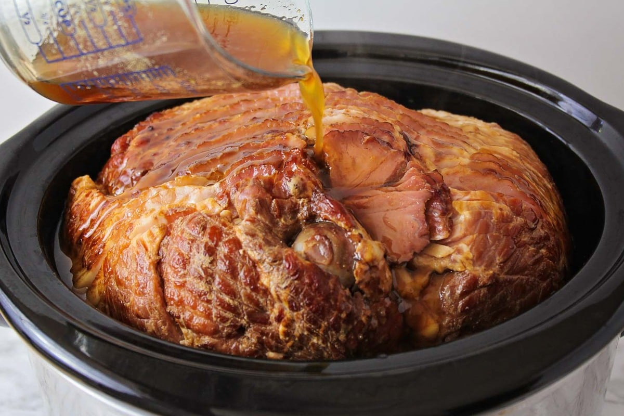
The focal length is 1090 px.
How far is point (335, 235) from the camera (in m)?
0.524
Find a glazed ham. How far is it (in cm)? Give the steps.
Location: (315, 226)
Edges: (64, 226), (562, 226)
Size in the image = 562 − 64 = 498 px
Real size ≈ 25.0 cm
Distance from the camera = focal length × real size ÷ size in the image = 1090 × 25.0 ÷ 498 = 54.7 cm
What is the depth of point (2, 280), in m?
0.526
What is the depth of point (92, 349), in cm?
48.3
